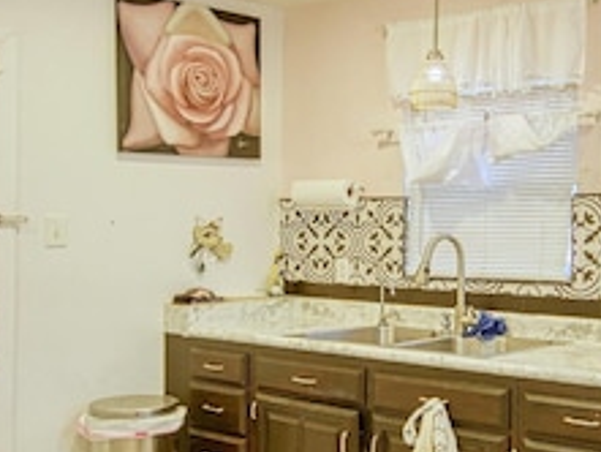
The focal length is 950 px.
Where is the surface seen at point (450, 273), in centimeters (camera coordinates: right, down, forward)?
(62, 20, 390)

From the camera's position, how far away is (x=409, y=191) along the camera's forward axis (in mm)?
4021

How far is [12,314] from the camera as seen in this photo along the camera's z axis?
357cm

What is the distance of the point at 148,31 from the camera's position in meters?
3.97

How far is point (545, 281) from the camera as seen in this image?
11.7 ft

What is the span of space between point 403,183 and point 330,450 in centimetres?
122

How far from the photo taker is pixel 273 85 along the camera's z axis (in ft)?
14.7

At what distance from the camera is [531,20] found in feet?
11.7

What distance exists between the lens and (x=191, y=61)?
13.4ft

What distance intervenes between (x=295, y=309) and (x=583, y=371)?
1.84 meters

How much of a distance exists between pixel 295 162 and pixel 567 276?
1486 millimetres

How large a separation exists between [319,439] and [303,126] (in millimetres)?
1594

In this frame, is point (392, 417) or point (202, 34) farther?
point (202, 34)

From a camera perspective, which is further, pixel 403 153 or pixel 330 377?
pixel 403 153

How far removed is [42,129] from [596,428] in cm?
227

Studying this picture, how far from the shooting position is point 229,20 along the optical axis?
4.26 m

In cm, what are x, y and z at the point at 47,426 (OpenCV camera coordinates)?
(-95, 76, 369)

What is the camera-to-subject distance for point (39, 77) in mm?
3677

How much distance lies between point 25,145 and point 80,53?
44 cm

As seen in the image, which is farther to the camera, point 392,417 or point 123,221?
point 123,221

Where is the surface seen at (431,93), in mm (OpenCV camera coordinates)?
(474, -472, 3428)
